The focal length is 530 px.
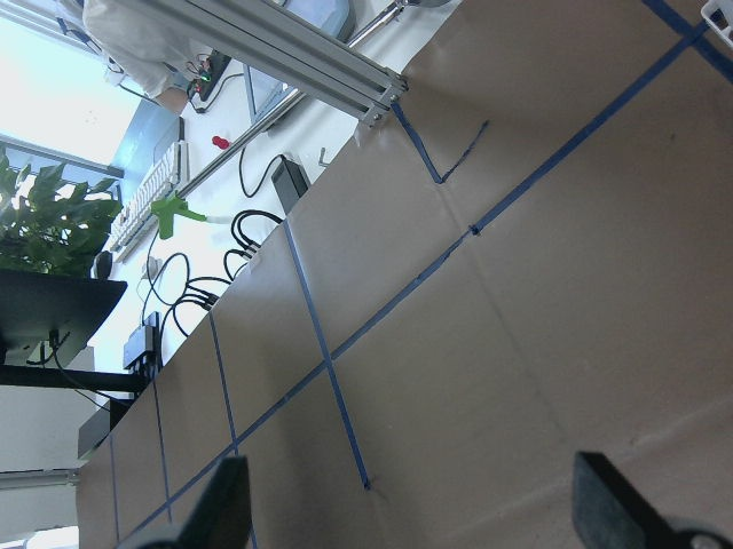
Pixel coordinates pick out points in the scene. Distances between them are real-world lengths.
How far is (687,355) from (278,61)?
1.481ft

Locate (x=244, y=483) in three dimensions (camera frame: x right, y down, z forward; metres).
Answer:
(-0.034, 0.056, 0.138)

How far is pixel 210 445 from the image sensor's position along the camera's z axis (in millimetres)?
832

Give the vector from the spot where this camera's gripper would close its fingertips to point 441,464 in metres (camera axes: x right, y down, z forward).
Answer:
(0.055, 0.126, 0.346)

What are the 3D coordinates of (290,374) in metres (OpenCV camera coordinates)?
(-0.110, 0.138, 0.706)

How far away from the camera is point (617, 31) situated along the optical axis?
1.467 feet

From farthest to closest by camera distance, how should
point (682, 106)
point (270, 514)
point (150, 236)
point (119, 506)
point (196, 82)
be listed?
point (150, 236) → point (196, 82) → point (119, 506) → point (270, 514) → point (682, 106)

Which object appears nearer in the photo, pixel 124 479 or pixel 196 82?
pixel 124 479

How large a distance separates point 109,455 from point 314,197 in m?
0.814

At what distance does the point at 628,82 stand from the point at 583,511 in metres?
0.399

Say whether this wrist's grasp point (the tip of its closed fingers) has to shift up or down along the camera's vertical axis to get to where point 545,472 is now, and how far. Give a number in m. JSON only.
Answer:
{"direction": "down", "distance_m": 0.105}

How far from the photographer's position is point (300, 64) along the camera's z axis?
551 millimetres

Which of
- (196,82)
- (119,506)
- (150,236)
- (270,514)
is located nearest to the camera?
(270,514)

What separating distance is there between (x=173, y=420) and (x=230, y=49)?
0.675 meters

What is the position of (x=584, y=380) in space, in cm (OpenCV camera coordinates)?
(16.8, 8.7, 42.1)

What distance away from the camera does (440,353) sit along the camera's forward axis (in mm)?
529

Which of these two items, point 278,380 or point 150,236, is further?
point 150,236

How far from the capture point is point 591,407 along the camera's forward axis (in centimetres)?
41.3

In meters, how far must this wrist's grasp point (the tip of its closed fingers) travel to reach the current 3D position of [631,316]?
0.307

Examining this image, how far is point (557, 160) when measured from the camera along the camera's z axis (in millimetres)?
470

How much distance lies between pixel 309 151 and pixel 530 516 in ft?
2.110

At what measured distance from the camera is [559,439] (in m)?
0.427

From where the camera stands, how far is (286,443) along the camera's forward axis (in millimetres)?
689

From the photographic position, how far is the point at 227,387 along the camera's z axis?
82.2 centimetres

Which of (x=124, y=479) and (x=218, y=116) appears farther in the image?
(x=218, y=116)

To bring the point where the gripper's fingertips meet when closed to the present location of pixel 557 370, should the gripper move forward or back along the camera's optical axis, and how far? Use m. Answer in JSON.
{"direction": "forward", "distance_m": 0.279}

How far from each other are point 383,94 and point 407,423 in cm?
37.0
